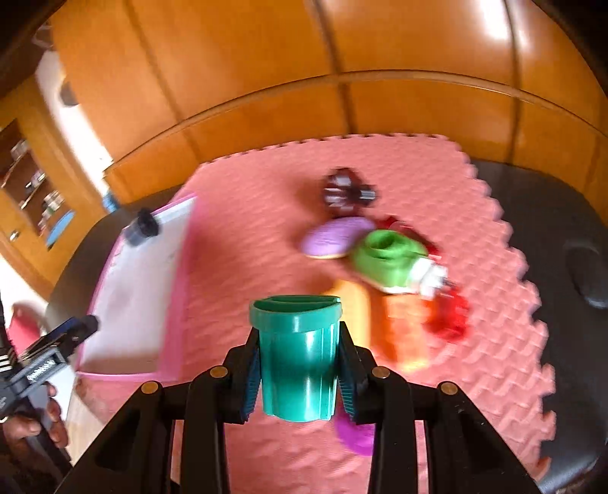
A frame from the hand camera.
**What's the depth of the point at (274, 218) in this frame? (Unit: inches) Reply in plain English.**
I'd estimate 12 in.

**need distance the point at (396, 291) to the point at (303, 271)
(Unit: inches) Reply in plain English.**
It's about 4 in.

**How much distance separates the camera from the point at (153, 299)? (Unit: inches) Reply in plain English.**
Looks like 10 in.

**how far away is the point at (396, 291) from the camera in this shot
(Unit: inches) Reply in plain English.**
It's 7 in away.

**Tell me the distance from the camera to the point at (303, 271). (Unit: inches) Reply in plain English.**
9 in from the camera.

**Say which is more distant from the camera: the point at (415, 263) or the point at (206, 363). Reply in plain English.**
That's the point at (206, 363).

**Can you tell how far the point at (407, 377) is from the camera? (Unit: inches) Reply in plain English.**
Around 6 in.

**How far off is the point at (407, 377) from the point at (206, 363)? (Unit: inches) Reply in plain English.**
The distance is about 7 in.

